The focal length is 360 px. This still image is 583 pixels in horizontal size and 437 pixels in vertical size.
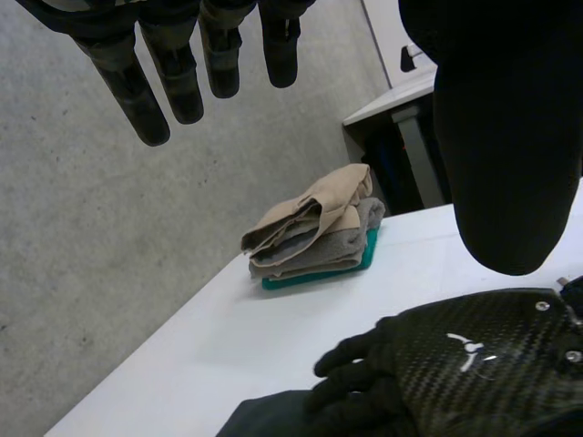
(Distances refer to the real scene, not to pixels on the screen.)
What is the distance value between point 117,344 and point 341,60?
5.670 feet

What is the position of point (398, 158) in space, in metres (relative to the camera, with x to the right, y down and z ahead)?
(0.538, -0.318, 1.811)

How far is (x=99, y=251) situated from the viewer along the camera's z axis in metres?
0.652

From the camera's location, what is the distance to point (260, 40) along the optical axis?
125.7 cm

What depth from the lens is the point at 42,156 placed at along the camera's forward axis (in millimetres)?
604

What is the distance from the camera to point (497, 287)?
0.410m

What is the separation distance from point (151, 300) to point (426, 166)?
1327 millimetres

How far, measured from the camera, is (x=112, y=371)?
2.054ft

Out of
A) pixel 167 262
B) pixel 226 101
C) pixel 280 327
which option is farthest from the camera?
pixel 226 101

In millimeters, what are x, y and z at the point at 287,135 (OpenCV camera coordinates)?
(-18, -310, 1281)

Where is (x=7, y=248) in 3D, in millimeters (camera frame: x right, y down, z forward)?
(-432, 42, 538)

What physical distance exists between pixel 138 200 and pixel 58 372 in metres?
0.337

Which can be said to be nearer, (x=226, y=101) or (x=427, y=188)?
(x=226, y=101)

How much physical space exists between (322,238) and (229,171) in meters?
0.516

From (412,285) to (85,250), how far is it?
55.1 centimetres

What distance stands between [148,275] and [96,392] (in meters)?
0.226

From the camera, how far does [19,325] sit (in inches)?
20.96

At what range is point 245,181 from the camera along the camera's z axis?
1036 mm

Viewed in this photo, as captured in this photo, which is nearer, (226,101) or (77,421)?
(77,421)

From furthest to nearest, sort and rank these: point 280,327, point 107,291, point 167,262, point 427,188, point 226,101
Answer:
point 427,188 → point 226,101 → point 167,262 → point 107,291 → point 280,327

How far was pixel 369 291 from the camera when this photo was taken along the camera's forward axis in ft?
1.675

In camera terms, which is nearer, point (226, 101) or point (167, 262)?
point (167, 262)

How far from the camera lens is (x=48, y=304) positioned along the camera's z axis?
569 mm
